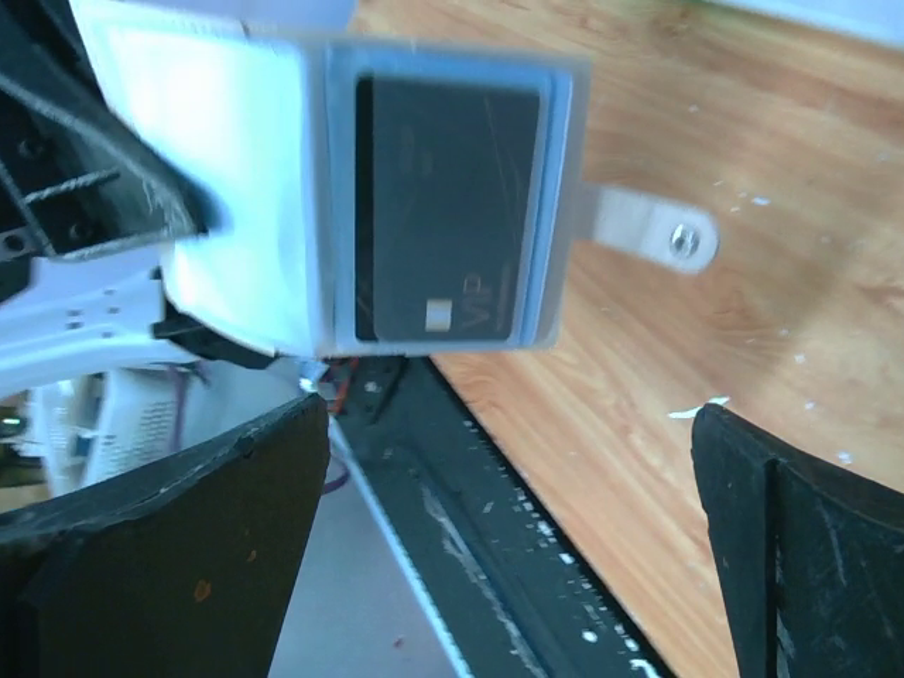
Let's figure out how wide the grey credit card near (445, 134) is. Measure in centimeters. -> 5.2 cm
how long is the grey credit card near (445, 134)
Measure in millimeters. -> 80 mm
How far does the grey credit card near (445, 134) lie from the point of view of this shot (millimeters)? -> 172 mm
